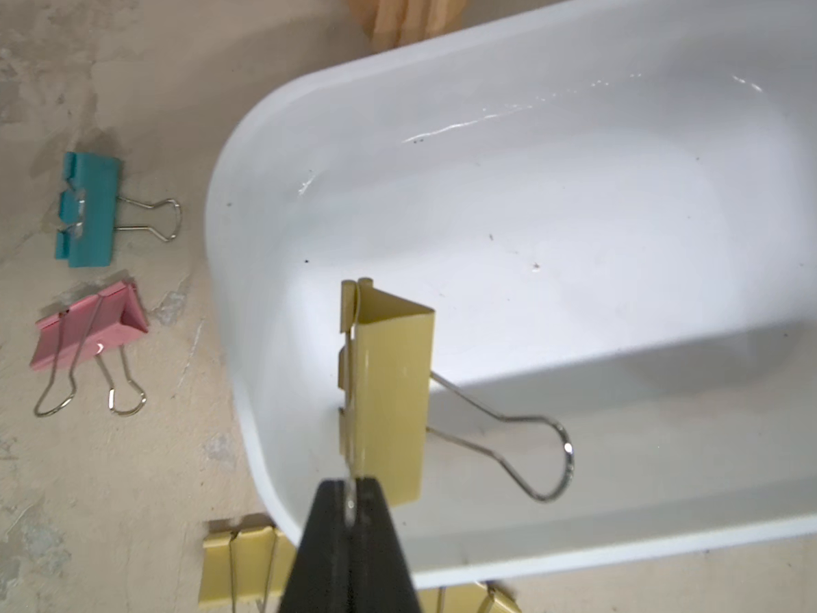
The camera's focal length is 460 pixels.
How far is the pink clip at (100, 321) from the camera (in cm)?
21.2
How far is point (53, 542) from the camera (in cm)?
23.2
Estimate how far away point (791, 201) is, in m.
0.190
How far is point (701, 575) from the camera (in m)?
0.202
